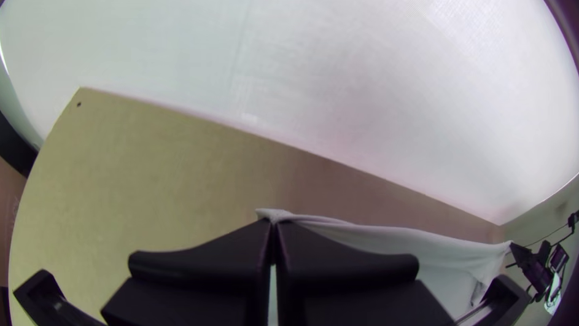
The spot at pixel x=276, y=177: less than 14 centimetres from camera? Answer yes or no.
No

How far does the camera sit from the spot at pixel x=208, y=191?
The spot at pixel x=208, y=191 sits about 17.6 centimetres away.

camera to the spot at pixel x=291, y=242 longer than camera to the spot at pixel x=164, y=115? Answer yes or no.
No

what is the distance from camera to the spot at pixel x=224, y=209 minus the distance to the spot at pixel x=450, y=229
Approximately -10.9 centimetres.

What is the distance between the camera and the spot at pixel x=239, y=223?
Maybe 17.4 centimetres.

